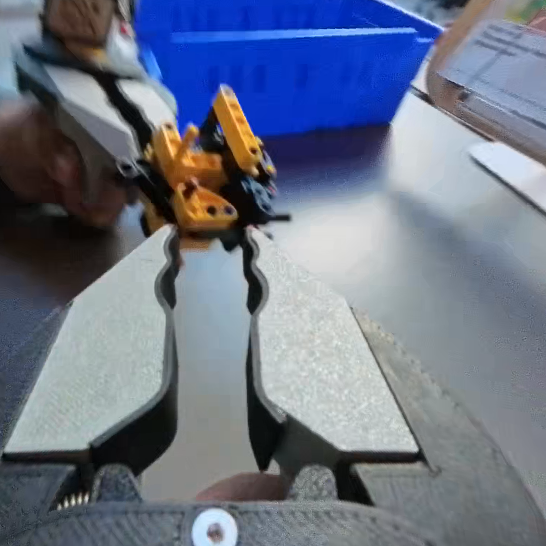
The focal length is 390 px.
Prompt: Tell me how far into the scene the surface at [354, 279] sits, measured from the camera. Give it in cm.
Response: 29.4 centimetres

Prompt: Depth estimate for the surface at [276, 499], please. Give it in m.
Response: 0.180 metres

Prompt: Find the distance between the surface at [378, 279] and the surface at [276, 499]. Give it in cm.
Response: 16.9 centimetres

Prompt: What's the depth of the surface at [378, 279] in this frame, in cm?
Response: 29.7 centimetres

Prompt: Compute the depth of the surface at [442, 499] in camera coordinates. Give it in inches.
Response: 2.5 inches

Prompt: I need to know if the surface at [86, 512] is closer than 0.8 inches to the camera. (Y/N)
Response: N

